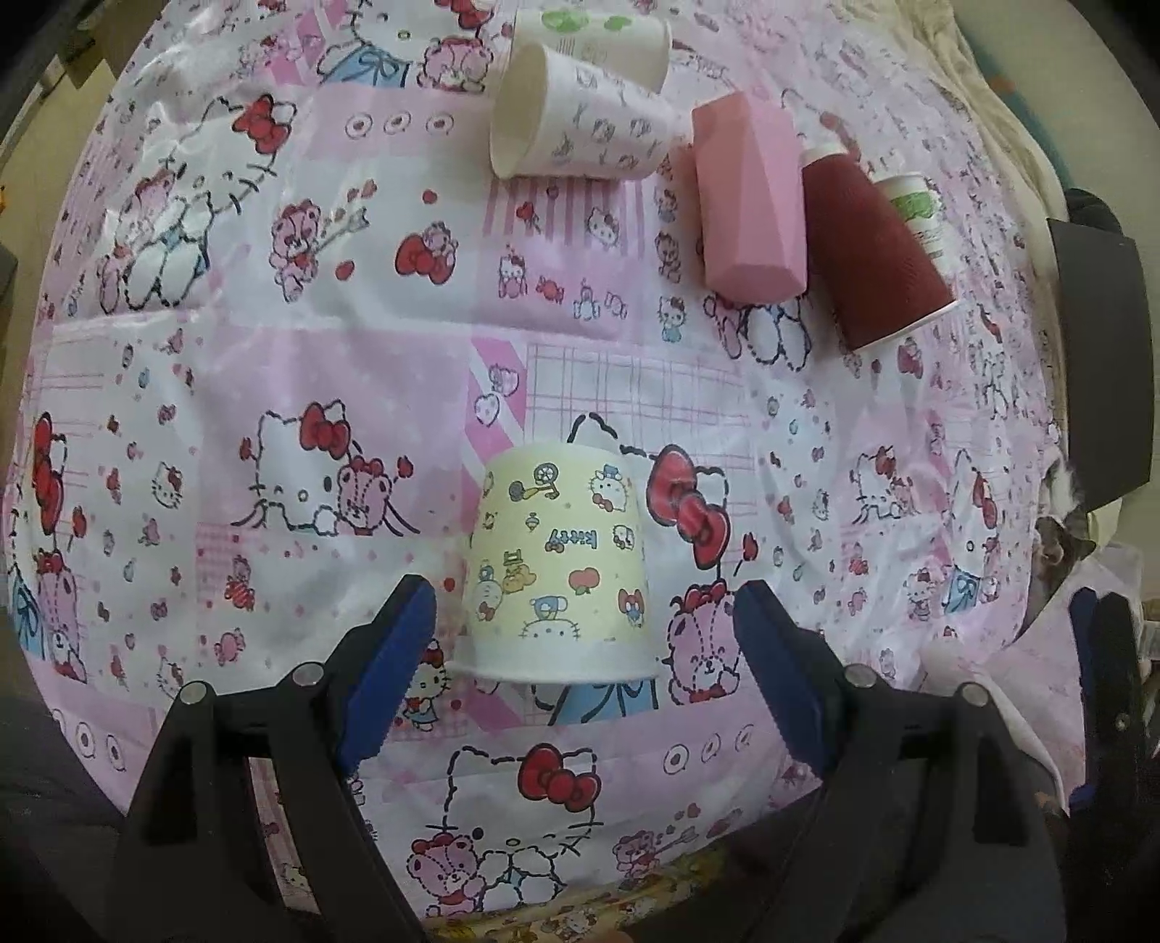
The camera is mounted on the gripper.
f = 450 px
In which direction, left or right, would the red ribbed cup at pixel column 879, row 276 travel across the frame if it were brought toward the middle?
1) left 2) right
1)
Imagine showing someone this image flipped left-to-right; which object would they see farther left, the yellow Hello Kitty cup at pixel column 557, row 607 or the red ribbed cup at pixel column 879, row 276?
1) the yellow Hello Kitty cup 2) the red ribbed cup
2)
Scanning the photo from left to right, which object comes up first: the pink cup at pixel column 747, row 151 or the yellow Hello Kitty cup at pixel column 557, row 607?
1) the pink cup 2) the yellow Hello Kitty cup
2)
